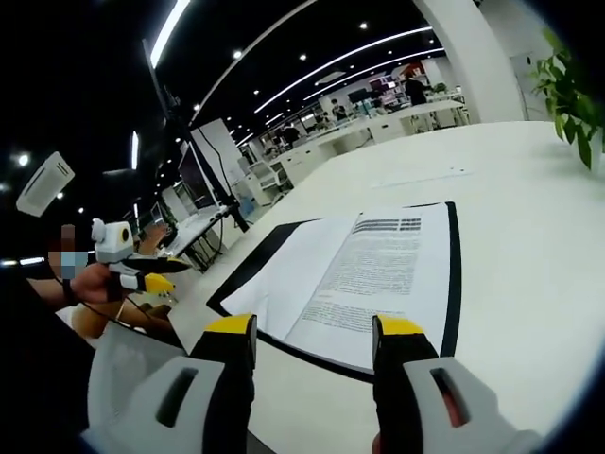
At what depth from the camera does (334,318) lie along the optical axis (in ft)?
0.754

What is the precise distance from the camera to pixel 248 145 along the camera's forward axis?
518.7 centimetres

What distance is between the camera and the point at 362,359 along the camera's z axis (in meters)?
0.165

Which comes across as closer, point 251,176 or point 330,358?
point 330,358

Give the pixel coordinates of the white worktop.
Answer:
(529,218)

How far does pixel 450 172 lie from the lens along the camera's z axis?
1.284 ft

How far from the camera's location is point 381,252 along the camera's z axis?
290 mm

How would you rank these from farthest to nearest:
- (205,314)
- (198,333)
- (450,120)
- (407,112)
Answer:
(450,120)
(407,112)
(205,314)
(198,333)

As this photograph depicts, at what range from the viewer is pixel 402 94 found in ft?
11.845

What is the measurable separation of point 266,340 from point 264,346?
0.011m

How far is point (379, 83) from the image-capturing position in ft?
12.170

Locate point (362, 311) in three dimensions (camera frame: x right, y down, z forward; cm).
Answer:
(6.3, 9.5, 21.9)

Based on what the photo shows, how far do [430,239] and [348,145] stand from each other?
3.478 metres

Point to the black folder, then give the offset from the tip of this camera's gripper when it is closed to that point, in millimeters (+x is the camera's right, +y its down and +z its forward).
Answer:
(350,270), offset (56, -5, 166)

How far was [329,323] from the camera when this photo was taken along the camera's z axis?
0.226 meters

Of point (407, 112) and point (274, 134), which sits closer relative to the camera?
point (407, 112)

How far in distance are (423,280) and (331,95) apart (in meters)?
6.581

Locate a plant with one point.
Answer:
[567, 95]

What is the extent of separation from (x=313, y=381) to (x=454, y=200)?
14.73 inches

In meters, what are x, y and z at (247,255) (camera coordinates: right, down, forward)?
(-0.175, 0.068, 0.539)
